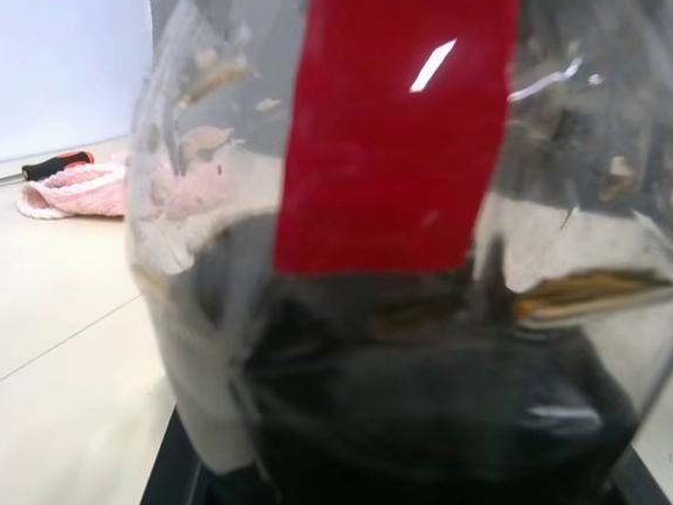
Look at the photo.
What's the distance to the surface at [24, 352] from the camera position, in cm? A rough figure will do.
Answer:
roughly 27 cm
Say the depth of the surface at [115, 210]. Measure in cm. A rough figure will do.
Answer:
roughly 46 cm
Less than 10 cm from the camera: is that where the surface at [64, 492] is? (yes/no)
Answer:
no
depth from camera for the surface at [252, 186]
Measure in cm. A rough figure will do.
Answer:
roughly 17 cm
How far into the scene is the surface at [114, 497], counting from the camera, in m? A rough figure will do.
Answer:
roughly 0.19 m
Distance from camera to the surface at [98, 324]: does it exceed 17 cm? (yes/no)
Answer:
yes
